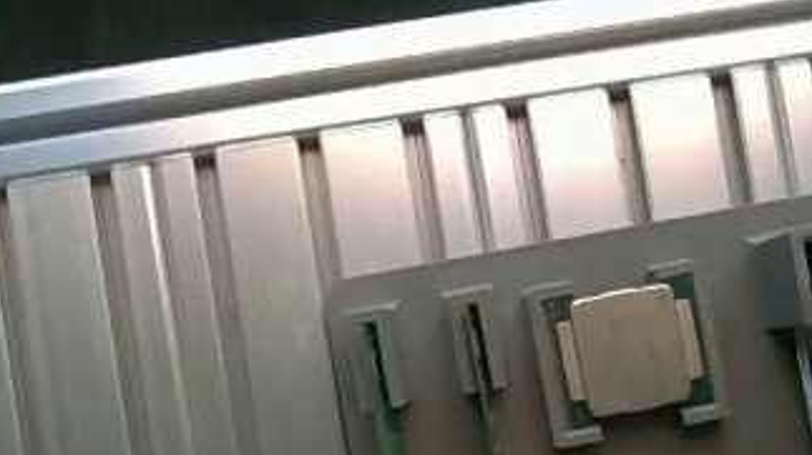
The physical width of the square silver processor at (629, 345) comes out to 0.049 metres.
